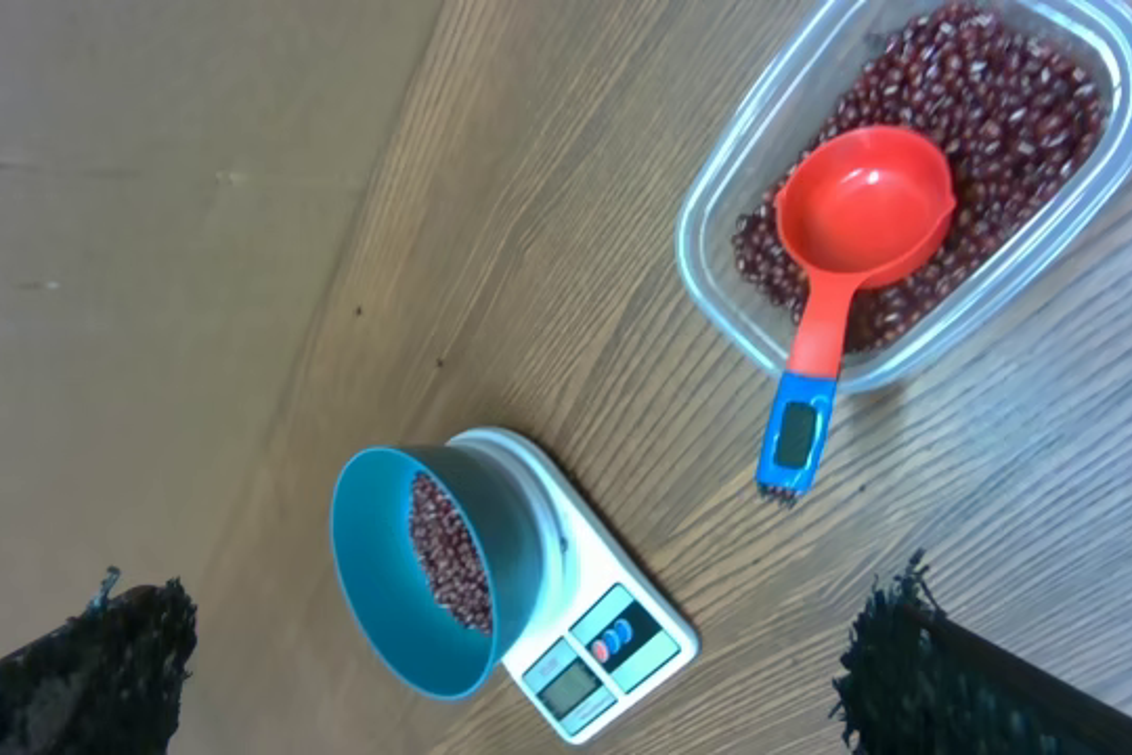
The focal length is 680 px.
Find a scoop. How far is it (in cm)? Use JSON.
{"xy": [866, 191], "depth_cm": 28.8}
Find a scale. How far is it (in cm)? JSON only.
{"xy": [606, 642], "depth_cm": 44.6}
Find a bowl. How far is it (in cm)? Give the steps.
Location: (439, 653)
Opposite edges: (438, 447), (438, 697)
Span in the image = 697 - 447 = 250 px
Actual span ≈ 16.6 cm
Distance = focal length * actual span / span in the image = 680 * 16.6 / 250 = 45.2 cm
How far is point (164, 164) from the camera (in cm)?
45.8
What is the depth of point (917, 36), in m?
0.271
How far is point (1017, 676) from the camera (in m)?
0.069
